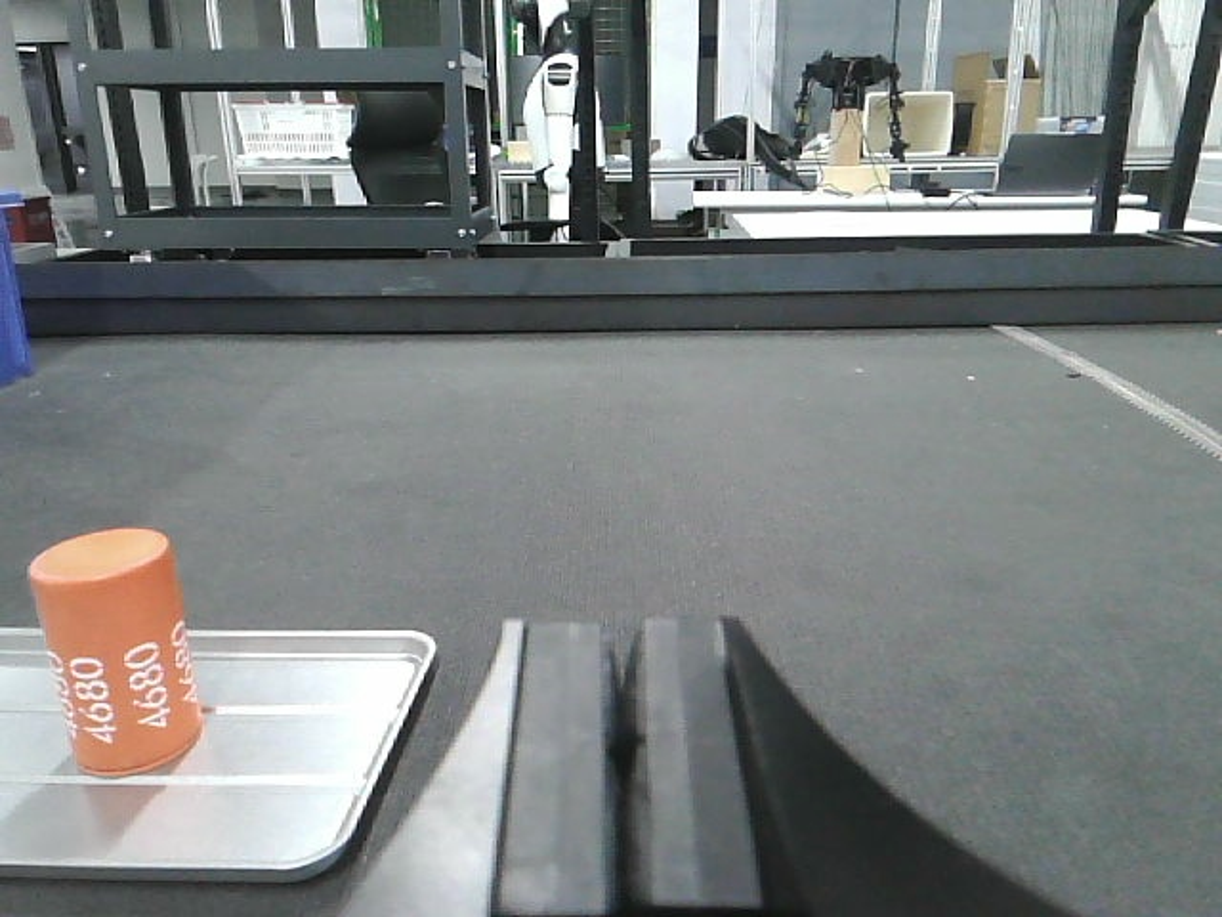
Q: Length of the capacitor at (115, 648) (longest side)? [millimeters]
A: 92 millimeters
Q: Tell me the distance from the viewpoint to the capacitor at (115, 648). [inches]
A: 13.3 inches
